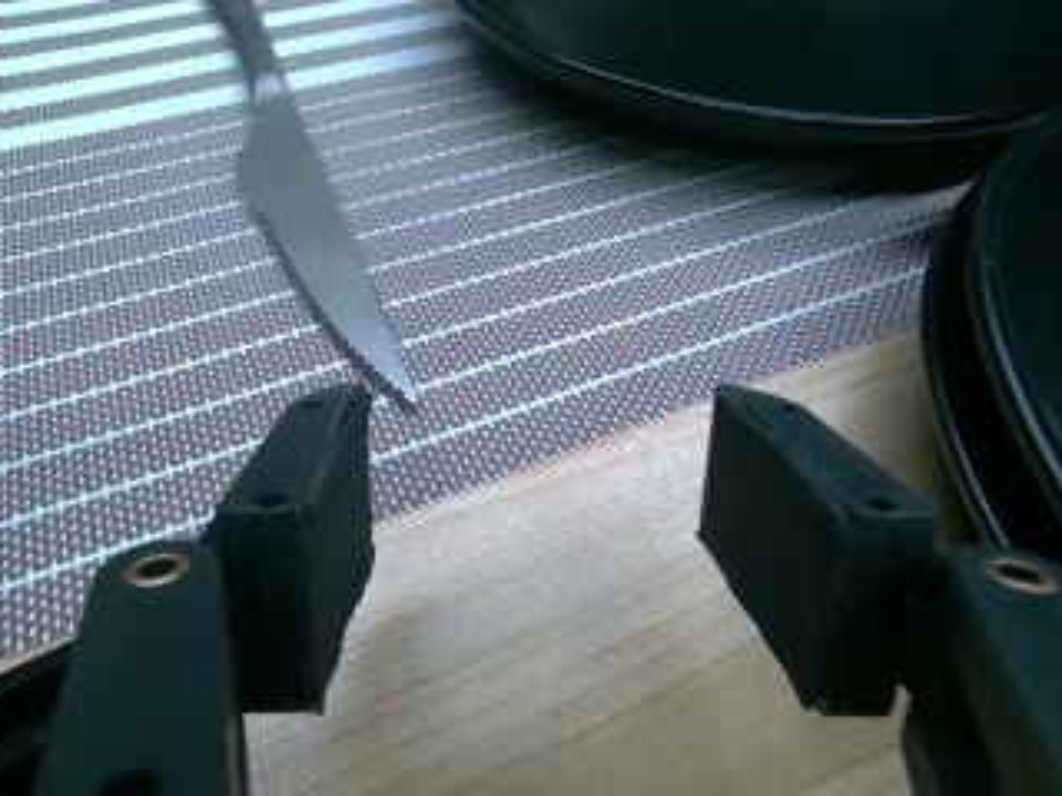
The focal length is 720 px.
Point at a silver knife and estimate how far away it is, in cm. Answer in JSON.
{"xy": [290, 190], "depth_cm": 18.6}
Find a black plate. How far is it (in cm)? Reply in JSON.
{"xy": [811, 74], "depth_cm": 21.4}
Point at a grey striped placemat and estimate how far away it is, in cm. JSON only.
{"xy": [612, 270], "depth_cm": 17.0}
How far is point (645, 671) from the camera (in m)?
0.113
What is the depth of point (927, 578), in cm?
6.8
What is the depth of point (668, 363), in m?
0.152
